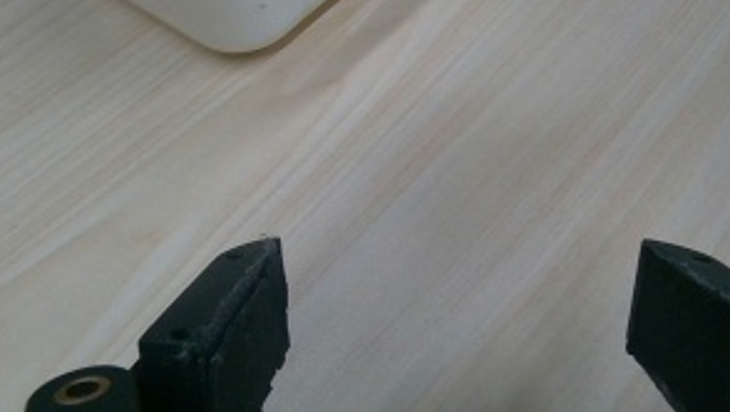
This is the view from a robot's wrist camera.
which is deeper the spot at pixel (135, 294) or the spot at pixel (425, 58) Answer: the spot at pixel (425, 58)
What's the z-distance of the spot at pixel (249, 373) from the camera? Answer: 8.1 centimeters
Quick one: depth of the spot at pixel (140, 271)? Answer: 16.7 centimeters
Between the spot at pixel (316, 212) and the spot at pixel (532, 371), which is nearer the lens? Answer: the spot at pixel (532, 371)
